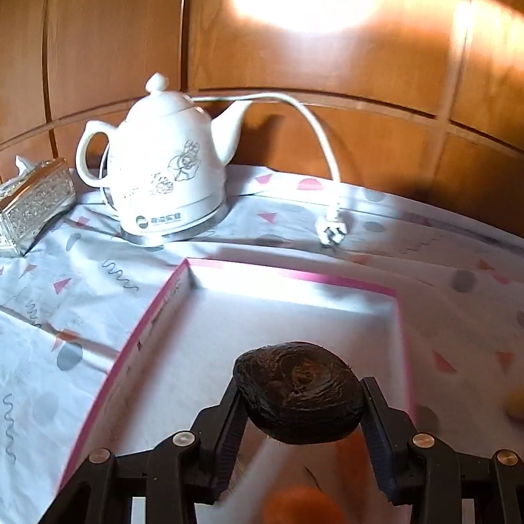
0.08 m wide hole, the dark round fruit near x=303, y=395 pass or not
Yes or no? yes
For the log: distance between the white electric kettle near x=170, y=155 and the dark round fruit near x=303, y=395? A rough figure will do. approx. 11 in
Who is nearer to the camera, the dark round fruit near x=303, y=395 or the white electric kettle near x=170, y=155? the dark round fruit
